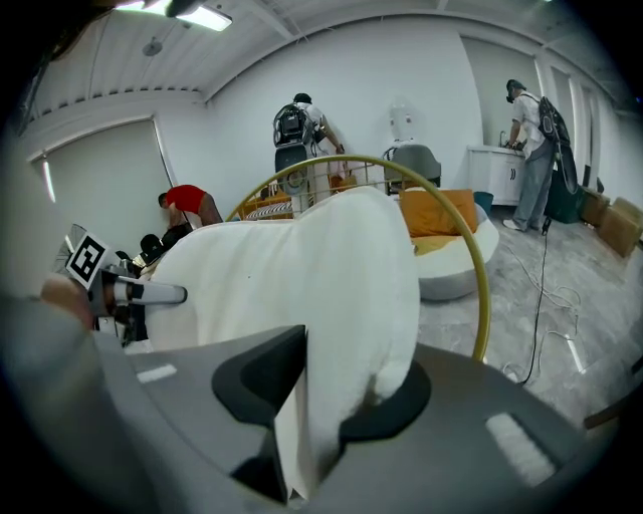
Pixel 245,213 or pixel 457,237, farther from camera? -> pixel 245,213
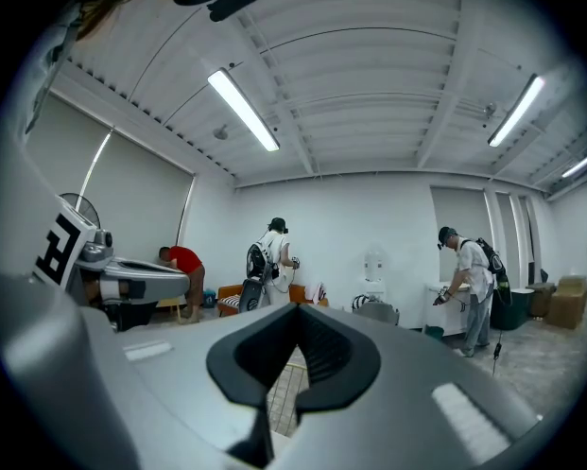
Pixel 430,246 or pixel 203,155, farther from camera? -> pixel 203,155
